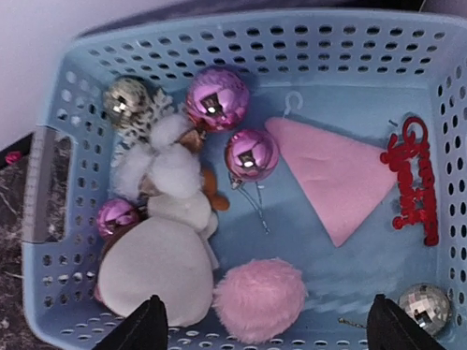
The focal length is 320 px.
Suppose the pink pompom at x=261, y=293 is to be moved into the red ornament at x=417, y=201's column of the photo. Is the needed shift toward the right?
Yes
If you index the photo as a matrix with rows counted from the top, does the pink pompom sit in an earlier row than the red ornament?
No
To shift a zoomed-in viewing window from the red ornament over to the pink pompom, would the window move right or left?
Left
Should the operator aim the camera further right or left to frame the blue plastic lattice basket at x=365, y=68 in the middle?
Right
